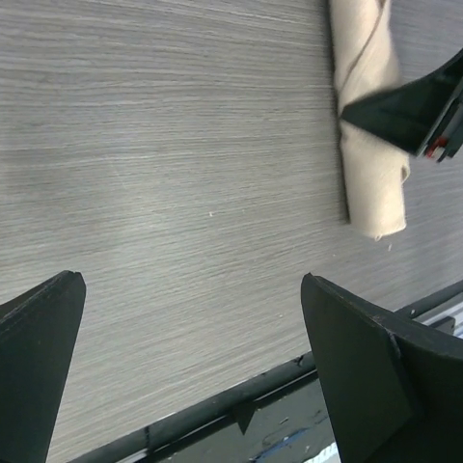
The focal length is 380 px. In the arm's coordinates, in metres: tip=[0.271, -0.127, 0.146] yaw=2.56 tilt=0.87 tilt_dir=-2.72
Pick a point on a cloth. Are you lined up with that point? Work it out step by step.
Cloth: at (376, 168)
Going straight down, the gripper lands at: (88, 230)
Gap right in the picture ~ 0.269 m
Gap up in the picture ~ 0.042 m
Picture right, in the arm's axes = (cos(yaw), sin(yaw)) = (cos(2.56), sin(2.56)) = (-0.836, 0.549)
Picture up, in the arm's axes = (-sin(yaw), cos(yaw)) = (-0.549, -0.836)
Move = gap right * picture right + gap up * picture up = 0.269 * (-0.836, 0.549) + 0.042 * (-0.549, -0.836) = (-0.248, 0.113) m
Goal = tip + move = (0.271, -0.127) + (-0.248, 0.113) = (0.023, -0.014) m
Length of the move = sqrt((-0.248)**2 + 0.113**2) = 0.273 m
Lined up (within 0.02 m)? 0.273 >= 0.02, so no
